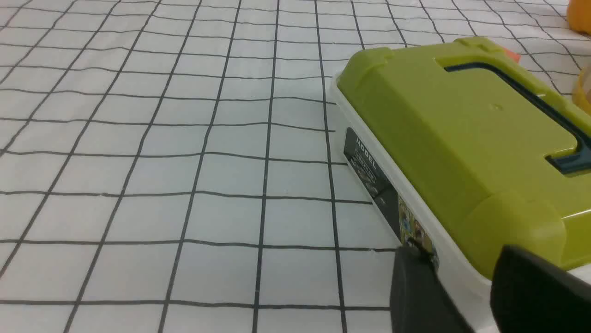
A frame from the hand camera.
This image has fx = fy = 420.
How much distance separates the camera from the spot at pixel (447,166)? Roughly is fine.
21 cm

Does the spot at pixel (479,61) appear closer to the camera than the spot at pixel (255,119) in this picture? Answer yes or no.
Yes

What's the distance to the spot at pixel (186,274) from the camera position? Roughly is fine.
27 cm

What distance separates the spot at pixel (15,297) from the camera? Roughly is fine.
25 cm

